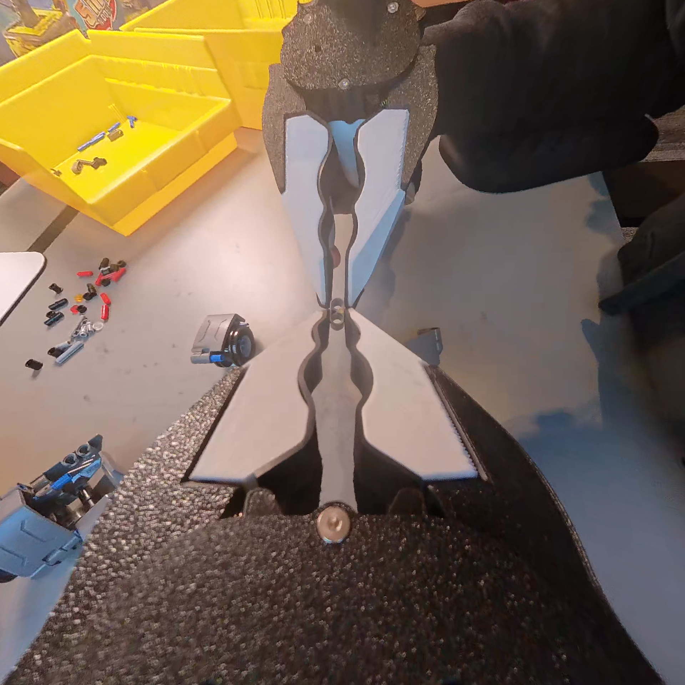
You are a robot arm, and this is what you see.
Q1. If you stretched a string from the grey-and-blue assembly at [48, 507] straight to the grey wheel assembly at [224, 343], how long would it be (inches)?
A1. roughly 5.4 inches

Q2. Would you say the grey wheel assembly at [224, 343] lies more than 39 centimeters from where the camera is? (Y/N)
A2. N.

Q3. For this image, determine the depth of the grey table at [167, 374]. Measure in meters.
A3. The camera is 0.230 meters from the grey table at [167, 374].

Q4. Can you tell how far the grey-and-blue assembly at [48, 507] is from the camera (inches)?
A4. Roughly 6.7 inches from the viewpoint.

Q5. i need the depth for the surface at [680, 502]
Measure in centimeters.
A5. I'd estimate 14.5 centimeters.

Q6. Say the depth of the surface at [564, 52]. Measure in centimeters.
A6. Its depth is about 21.7 centimeters.

